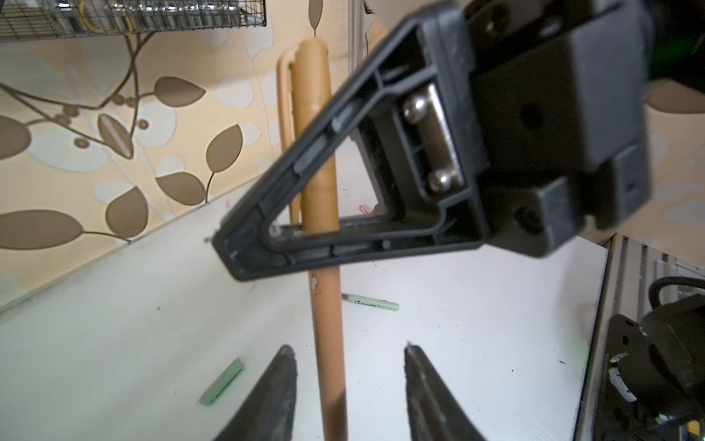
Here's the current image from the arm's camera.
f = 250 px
Input: Can you tell how far the tan-brown pen at [324, 321] is from the camera?
a) 2.4 centimeters
b) 4.6 centimeters
c) 17.0 centimeters
d) 8.9 centimeters
Output: d) 8.9 centimeters
Input: Can you tell how far point [152, 405] is from the camera?
a) 10.4 centimeters
b) 6.0 centimeters
c) 30.8 centimeters
d) 17.9 centimeters
Output: c) 30.8 centimeters
Input: Can you tell how far point [64, 281] is from the camera?
a) 19.3 centimeters
b) 28.8 centimeters
c) 13.0 centimeters
d) 42.8 centimeters
Output: d) 42.8 centimeters
